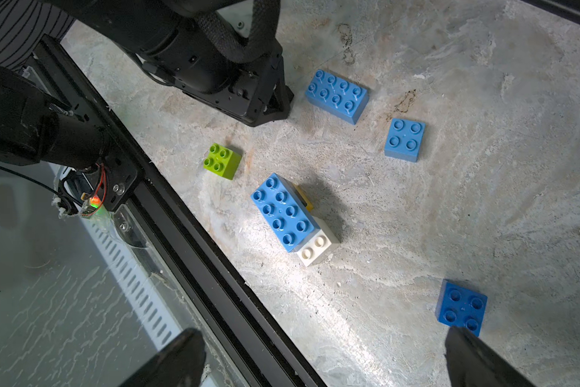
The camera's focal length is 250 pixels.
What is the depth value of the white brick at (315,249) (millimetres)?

230 mm from the camera.

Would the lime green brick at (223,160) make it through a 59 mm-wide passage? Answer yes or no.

Yes.

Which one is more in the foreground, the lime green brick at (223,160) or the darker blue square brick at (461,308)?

The nearer one is the darker blue square brick.

